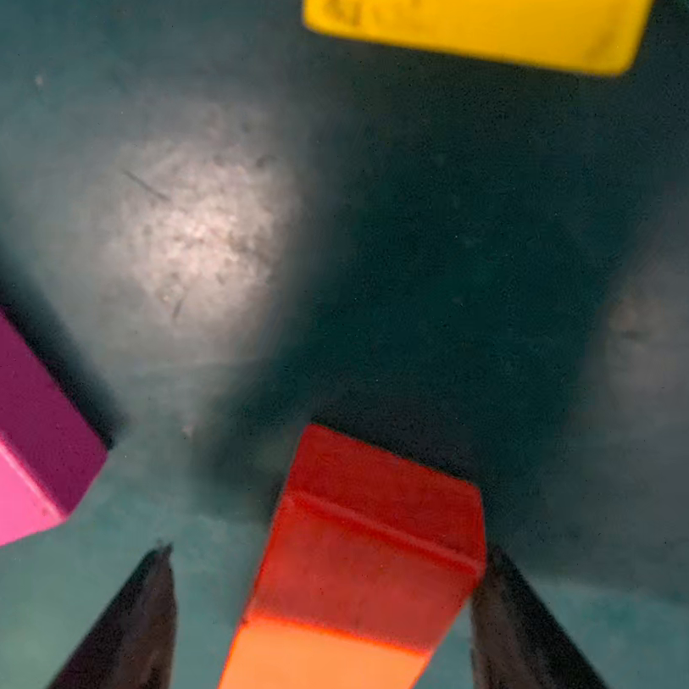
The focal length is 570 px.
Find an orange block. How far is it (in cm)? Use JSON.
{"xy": [375, 552], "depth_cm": 8.3}
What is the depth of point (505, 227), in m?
0.075
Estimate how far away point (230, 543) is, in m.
0.109
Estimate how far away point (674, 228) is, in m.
0.071
